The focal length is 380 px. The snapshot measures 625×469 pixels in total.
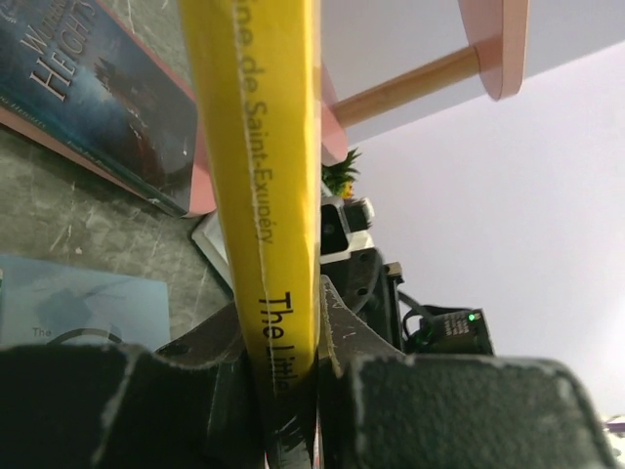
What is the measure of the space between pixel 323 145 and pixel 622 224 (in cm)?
65.1

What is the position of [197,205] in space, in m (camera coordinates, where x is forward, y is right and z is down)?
(0.403, -0.120, -0.033)

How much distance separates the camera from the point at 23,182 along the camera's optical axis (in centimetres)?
28.0

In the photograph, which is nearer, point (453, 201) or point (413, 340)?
point (413, 340)

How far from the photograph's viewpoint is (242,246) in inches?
2.37

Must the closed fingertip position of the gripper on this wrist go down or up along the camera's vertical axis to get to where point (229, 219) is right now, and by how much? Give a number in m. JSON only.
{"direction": "up", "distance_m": 0.020}

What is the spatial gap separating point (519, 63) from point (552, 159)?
0.575 meters

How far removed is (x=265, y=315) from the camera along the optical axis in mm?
69

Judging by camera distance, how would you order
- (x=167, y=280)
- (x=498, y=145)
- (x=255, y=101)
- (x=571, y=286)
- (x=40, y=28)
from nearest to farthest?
(x=255, y=101)
(x=40, y=28)
(x=167, y=280)
(x=571, y=286)
(x=498, y=145)

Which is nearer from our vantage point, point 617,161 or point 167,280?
point 167,280

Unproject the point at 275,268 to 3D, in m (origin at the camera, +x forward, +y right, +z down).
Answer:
(0.063, -0.006, 0.005)

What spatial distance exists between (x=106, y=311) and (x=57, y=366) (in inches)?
11.85

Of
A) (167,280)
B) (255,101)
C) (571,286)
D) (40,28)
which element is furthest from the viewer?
(571,286)

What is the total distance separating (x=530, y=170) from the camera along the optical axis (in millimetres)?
772

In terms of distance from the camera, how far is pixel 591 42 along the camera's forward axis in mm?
775

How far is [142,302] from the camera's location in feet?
1.086

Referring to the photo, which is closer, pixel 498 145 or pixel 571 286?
pixel 571 286

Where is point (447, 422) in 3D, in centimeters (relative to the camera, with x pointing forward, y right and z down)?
(3.0, 1.1, 1.5)

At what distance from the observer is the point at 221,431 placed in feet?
0.195

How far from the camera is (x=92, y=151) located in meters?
0.291

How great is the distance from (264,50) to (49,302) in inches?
11.10

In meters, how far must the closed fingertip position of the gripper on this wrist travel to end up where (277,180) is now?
0.098

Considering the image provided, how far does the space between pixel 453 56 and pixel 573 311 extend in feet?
1.782

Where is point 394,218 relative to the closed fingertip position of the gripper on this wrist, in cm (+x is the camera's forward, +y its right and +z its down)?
(71.5, 19.3, -6.0)

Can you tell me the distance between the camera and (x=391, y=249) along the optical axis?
33.36 inches

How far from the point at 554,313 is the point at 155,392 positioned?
806mm

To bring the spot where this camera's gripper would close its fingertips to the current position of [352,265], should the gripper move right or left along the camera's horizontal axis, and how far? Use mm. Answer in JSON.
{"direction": "right", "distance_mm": 34}
